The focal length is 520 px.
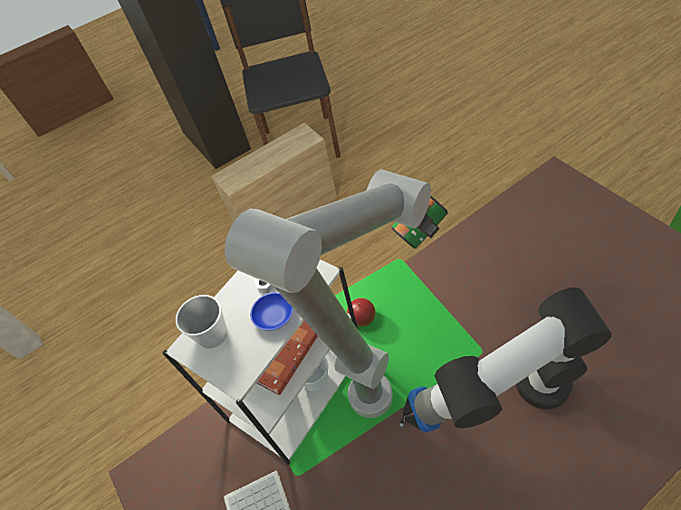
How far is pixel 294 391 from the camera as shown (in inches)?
43.42

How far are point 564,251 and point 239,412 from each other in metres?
0.976

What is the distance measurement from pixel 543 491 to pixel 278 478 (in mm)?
580

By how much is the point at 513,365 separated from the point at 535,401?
288 mm

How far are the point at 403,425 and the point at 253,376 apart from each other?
17.80 inches

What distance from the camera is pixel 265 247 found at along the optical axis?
60.7 centimetres

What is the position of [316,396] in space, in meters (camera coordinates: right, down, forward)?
(-0.060, 0.352, 1.288)

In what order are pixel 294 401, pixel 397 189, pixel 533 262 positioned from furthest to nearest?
pixel 533 262 > pixel 294 401 > pixel 397 189

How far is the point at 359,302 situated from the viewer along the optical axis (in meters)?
1.362

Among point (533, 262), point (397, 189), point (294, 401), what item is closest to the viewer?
point (397, 189)

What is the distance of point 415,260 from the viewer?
150.2cm

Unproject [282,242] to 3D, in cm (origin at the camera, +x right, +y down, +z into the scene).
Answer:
(-6.7, -1.4, 60.1)

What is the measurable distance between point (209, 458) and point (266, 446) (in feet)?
0.468

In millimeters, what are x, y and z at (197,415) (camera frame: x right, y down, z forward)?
(-361, 407, 1314)

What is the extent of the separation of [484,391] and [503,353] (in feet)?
0.285

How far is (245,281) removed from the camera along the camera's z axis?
1062mm

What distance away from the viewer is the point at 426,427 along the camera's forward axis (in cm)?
106.6

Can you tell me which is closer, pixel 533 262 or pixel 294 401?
pixel 294 401

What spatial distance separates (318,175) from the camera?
2.635 metres

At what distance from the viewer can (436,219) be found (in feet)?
3.653

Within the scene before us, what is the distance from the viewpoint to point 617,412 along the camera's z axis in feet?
3.832
